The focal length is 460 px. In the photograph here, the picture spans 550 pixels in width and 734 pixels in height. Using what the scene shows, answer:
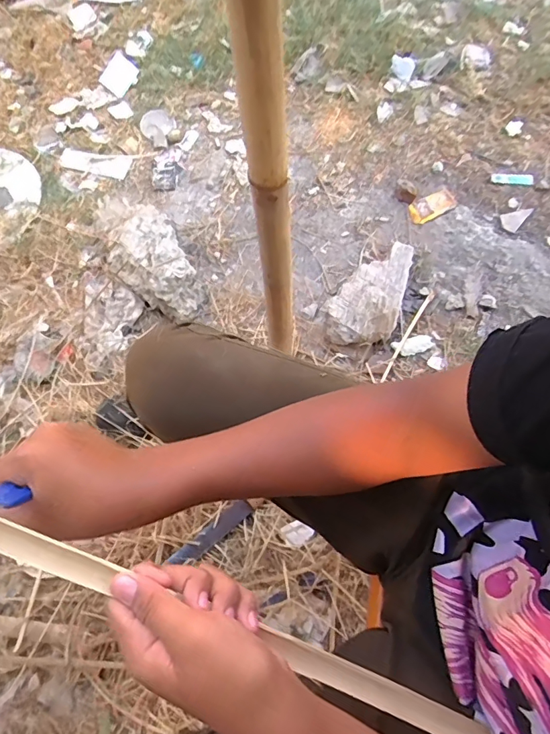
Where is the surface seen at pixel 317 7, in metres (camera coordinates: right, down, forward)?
(0.119, -1.007, 1.274)

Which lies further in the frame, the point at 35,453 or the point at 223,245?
the point at 223,245

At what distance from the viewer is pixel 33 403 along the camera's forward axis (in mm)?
858

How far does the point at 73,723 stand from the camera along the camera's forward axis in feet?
2.17

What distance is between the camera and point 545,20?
3.936ft

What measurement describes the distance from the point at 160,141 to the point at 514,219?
90.4 cm

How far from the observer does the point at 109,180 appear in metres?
1.17

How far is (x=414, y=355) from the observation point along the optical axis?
906mm

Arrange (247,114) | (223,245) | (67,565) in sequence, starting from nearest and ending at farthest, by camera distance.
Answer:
(67,565) < (247,114) < (223,245)

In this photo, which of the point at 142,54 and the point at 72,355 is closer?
the point at 72,355

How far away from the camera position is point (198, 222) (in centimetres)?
110.9

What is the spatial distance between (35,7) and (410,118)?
119.2 centimetres

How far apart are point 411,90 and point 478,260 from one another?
52.8 centimetres

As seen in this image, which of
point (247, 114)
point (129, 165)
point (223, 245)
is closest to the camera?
point (247, 114)

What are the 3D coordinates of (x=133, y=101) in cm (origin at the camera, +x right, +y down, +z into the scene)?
(-39.1, -73.2, 125.7)

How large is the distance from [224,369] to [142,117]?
1106mm

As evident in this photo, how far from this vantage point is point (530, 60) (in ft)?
3.85

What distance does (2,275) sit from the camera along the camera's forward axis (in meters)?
1.04

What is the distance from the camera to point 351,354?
90.7 centimetres

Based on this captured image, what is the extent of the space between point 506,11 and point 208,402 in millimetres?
1480

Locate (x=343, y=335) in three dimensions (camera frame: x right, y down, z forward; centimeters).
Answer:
(13.2, -6.0, 88.2)

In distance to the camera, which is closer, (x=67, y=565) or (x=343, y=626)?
(x=67, y=565)

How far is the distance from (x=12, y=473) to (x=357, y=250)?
883 millimetres
